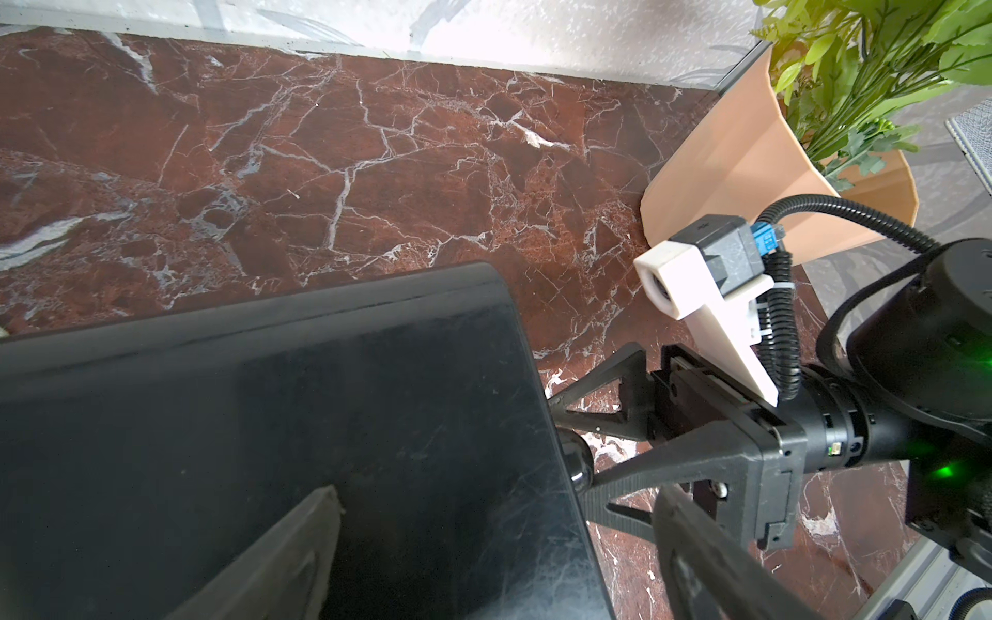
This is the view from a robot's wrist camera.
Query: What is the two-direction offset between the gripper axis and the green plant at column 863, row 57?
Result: Right: 294 mm / up: 131 mm.
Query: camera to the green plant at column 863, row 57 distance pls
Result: About 275 mm.
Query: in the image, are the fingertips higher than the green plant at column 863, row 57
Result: No.
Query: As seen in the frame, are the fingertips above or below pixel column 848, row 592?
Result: Above.
